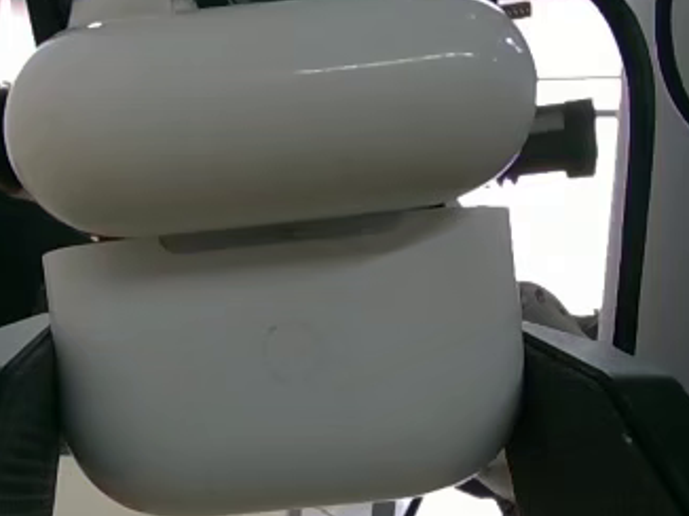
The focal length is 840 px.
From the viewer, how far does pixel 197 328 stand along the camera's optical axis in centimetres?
8.4

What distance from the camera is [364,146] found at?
0.258 feet

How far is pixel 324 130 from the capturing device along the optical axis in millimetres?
77

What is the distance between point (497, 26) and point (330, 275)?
0.03m

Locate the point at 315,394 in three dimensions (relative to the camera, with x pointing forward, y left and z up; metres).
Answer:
(0.085, 0.003, -0.014)

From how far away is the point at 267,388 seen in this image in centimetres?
8.4

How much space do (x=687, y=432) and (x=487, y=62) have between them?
0.120 feet

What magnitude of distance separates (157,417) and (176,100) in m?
0.03

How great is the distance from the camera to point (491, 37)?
0.266 ft

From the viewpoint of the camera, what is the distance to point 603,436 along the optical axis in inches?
3.03

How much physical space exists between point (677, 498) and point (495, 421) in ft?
0.08

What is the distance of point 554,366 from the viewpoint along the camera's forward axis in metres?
0.09

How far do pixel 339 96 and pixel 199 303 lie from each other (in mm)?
25

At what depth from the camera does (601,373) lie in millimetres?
81

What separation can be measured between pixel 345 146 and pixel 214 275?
19 mm

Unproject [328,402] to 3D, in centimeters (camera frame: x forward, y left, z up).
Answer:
(8.5, 0.2, -1.5)

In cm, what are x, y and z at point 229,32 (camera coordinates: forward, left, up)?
(7.8, 1.1, 2.1)

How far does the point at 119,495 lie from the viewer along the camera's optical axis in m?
0.09
